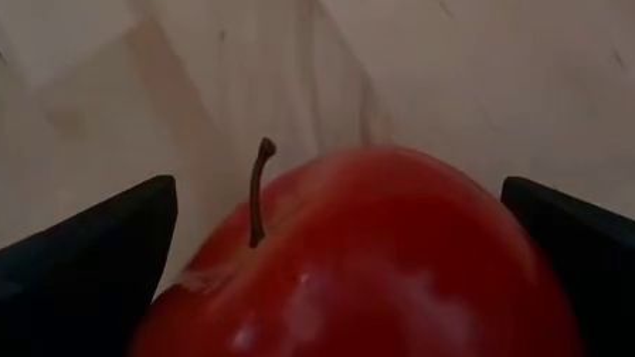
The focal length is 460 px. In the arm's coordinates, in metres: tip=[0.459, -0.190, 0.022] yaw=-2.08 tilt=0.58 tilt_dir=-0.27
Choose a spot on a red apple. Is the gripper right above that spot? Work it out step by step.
Red apple: at (346, 275)
Going straight down, the gripper lands at: (348, 201)
Error right in the image ≈ 0.003 m
Error up in the image ≈ -0.012 m
Image right, in the arm's axes = (cos(yaw), sin(yaw)) = (cos(-2.08), sin(-2.08)) = (-0.487, -0.873)
Image up, in the arm's axes = (-sin(yaw), cos(yaw)) = (0.873, -0.487)
Move = error right · image right + error up · image up = 0.003 · (-0.487, -0.873) + (-0.012) · (0.873, -0.487) = (-0.012, 0.003) m
New position = tip + move = (0.459, -0.190) + (-0.012, 0.003) = (0.447, -0.187) m
Distance to move = √((-0.012)² + 0.003²) = 0.012 m
Lined up (within 0.02 m)? 0.012 < 0.02, so yes
